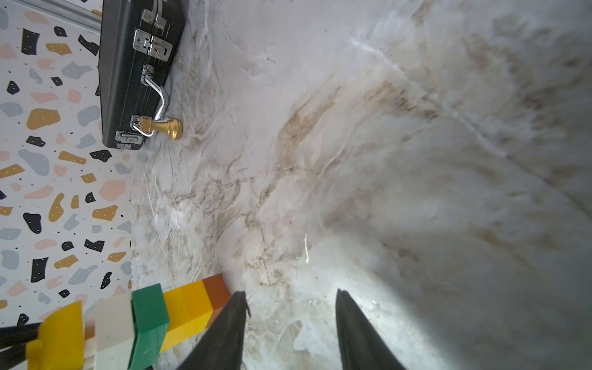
real distance the surface at (514, 57) to the surface at (380, 102): 5 cm
camera-to-surface at (318, 210) distance: 13 cm
the surface at (65, 256) z distance from camera: 53 cm
lens-to-surface at (274, 54) distance: 16 cm
the surface at (514, 57)/the surface at (303, 154) closer to camera: the surface at (514, 57)
the surface at (387, 21) depth value: 10 cm
camera range to the surface at (380, 102): 10 cm
